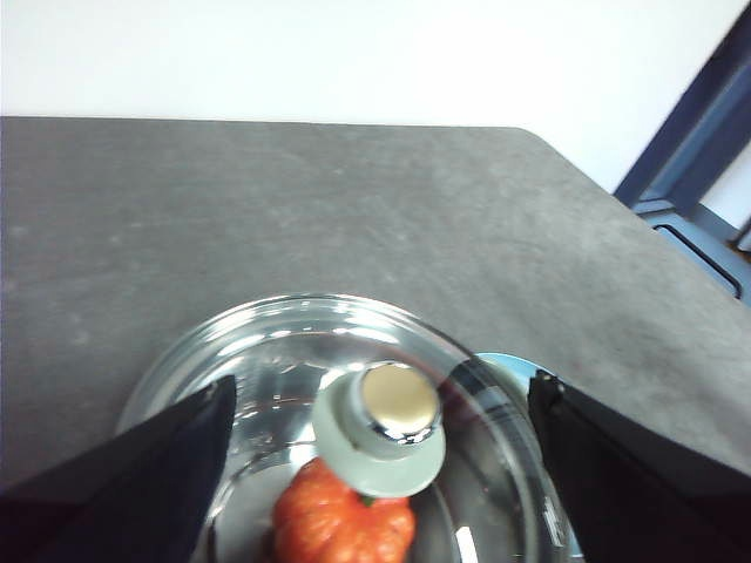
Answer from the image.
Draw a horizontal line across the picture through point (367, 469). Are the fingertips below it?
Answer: No.
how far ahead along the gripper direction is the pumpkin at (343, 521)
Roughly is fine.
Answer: That'd be 10 centimetres.
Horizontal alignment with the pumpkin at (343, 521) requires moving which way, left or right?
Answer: Left, as far as I can tell.
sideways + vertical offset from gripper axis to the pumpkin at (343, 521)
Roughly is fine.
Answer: You'd move 2 centimetres left and 14 centimetres down.
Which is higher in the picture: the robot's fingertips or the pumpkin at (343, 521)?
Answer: In the picture, the robot's fingertips appear higher than the pumpkin at (343, 521).
